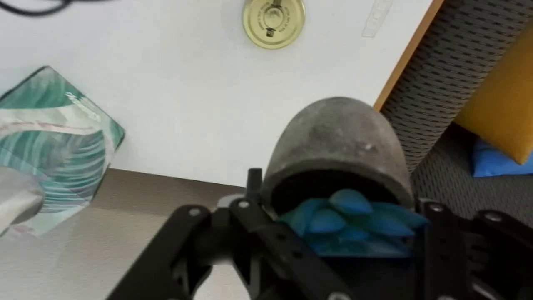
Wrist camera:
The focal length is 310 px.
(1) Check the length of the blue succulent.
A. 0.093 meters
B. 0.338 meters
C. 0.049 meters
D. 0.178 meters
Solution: C.
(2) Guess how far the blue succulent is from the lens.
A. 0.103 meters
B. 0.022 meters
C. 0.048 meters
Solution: A.
